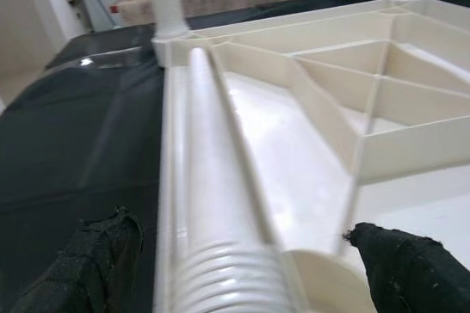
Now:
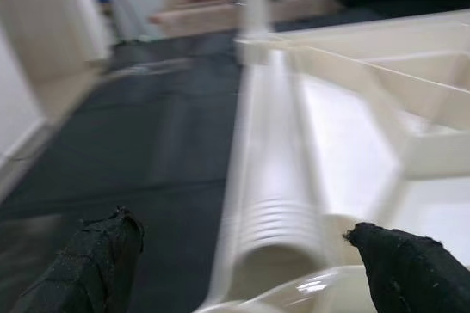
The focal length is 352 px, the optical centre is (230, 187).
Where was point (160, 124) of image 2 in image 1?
[98, 121]
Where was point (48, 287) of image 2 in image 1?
on the gripper
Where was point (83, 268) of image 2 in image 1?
on the gripper
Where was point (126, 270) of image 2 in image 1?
on the gripper
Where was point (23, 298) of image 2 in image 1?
on the gripper
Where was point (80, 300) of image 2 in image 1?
on the gripper
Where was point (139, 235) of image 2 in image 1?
on the gripper
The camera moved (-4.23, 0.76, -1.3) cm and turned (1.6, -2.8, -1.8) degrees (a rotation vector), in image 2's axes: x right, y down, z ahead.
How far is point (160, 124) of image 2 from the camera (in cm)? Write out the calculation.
Match in image 1: (98, 121)
Lens distortion: small
Corrected for the turn = (98, 121) rotated by (-1.6, 2.8, 1.8) degrees = (120, 128)
Parallax in x = 120 - 160 = -40 px
Pixels from centre = 120 - 230 = -110 px
Depth = (focal length * move right - pixels from centre * move ahead) / parallax = (352 * (-4.23) - (-110) * (-1.3)) / (-40) = (-1488.96 - 143) / (-40) = -1631.96 / (-40) = 40.8 cm
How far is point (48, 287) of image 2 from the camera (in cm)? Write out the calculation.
Match in image 1: it moves with the camera, so can't triangulate
Estimated depth ~ 6.4 cm
